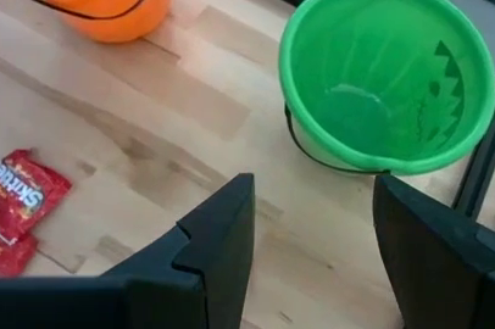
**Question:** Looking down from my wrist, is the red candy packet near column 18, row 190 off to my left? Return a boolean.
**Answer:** True

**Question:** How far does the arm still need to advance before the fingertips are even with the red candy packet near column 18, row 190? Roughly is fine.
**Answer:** Around 22 cm to go.

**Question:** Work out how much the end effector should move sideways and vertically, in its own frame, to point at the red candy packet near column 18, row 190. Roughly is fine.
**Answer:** It's 25 cm to the left and 12 cm down.

